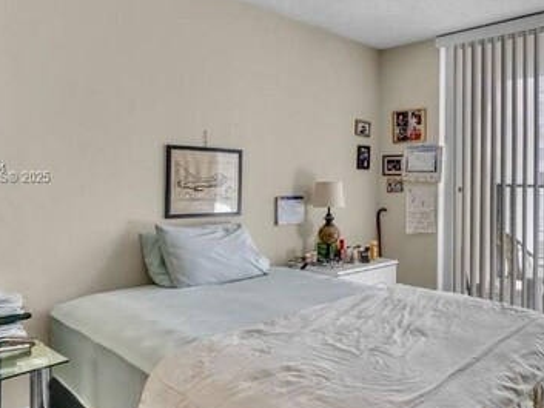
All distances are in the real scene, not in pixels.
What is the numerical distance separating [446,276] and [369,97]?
1784 mm

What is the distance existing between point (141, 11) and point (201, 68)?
49 centimetres

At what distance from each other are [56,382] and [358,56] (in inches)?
131

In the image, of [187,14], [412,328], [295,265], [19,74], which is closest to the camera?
[412,328]

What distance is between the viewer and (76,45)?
110 inches

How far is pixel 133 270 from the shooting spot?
3.06 m

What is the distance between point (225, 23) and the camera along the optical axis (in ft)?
11.0

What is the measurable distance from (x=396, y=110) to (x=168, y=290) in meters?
2.69

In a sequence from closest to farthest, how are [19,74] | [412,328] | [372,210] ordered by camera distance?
1. [412,328]
2. [19,74]
3. [372,210]

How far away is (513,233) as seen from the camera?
11.7 ft

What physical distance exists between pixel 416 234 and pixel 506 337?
97.3 inches

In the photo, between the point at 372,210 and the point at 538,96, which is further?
the point at 372,210

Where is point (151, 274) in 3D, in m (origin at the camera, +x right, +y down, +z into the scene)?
(-0.67, 0.40, 2.96)

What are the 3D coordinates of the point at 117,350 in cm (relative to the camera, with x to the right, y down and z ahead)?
(-60, 58, 210)

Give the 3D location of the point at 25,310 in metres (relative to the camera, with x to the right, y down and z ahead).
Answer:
(-1.21, 0.53, 2.69)

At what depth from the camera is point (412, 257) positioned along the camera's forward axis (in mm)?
4299

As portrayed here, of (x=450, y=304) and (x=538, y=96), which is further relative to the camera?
(x=538, y=96)

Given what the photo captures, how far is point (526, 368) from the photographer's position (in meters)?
1.65

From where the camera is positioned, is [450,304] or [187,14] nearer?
[450,304]

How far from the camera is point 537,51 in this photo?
11.0ft

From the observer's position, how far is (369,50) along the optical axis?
4.39 m

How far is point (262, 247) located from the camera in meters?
3.68

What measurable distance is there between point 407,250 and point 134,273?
2405 millimetres
